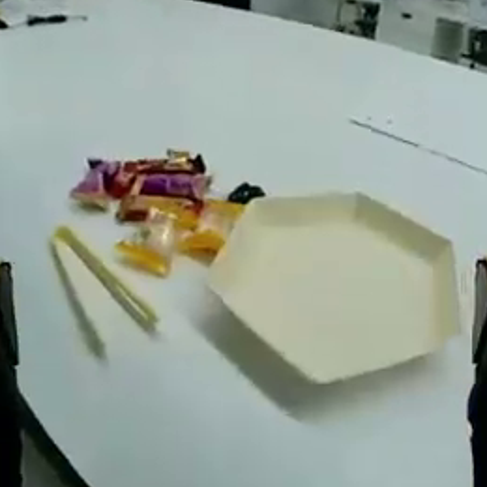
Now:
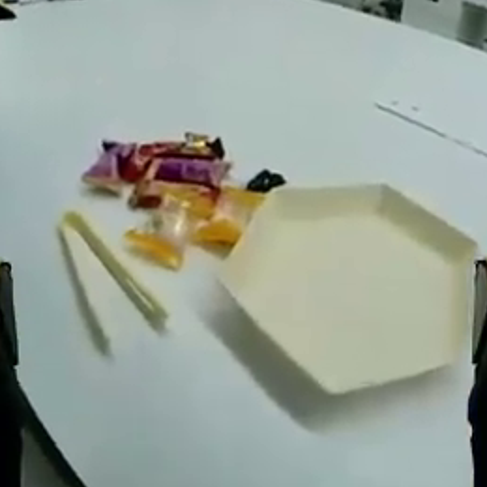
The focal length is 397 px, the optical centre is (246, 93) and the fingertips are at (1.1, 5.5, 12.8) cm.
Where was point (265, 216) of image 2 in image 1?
[246, 224]
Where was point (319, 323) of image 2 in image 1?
[304, 321]
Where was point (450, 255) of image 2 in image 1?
[428, 256]
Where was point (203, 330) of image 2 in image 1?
[193, 332]
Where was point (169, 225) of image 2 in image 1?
[156, 235]
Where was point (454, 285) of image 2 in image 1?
[434, 283]
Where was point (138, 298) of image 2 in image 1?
[130, 304]
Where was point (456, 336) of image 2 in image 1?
[439, 328]
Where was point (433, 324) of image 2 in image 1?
[415, 318]
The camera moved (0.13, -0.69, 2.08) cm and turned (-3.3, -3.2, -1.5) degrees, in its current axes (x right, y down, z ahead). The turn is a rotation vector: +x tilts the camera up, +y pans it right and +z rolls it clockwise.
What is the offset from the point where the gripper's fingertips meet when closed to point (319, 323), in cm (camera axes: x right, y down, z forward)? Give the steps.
Match in image 1: (304, 321)
Lens distortion: noticeable, but triangulation still works here
Corrected for the turn = (304, 321) rotated by (3.3, 3.2, 1.5) degrees = (319, 295)
Shift in y = 295 - 323 = -28 px
Pixels from centre = 295 - 93 = 202 px
Depth = (focal length · move down - pixels from centre · move ahead) / shift = (397 · (-0.69) - 202 · 2.08) / (-28) = (-273.93 - 420.16) / (-28) = -694.09 / (-28) = 24.8 cm
Right of the camera ≈ 5.3 cm
Down from the camera ≈ 16.5 cm
From the fingertips = (right, down, depth) - fingertips = (5.3, 16.5, 24.8) - (1.1, 5.5, 12.8) = (4.2, 11.0, 12.0) cm
Would the fingertips close on that exact spot? no
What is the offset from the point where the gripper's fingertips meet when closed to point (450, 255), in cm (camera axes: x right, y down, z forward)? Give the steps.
Match in image 1: (428, 256)
Lens distortion: too large to triangulate
Depth ≈ 29.8 cm
Right of the camera ≈ 18.2 cm
Down from the camera ≈ 14.4 cm
From the fingertips = (right, down, depth) - fingertips = (18.2, 14.4, 29.8) - (1.1, 5.5, 12.8) = (17.1, 8.9, 17.0) cm
Would the fingertips close on that exact spot? no
